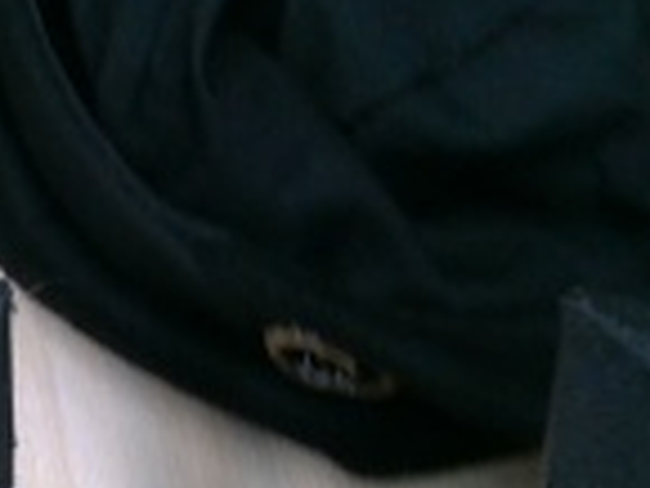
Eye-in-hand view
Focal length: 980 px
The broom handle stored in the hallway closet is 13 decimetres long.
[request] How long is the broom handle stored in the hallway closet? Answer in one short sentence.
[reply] The broom handle is 13 decimetres long.
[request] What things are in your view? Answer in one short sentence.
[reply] I can see a dark, folded cloth with a small oval emblem, a pale surface beneath it, and dark gripper parts at the edges.
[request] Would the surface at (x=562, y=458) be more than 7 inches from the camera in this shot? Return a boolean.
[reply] False
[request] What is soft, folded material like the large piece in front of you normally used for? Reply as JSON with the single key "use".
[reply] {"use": "making clothing or other fabric items"}
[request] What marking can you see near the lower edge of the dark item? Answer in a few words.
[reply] A small gold-brown oval outline
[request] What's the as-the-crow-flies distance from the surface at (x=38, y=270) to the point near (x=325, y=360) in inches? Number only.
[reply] 2.2
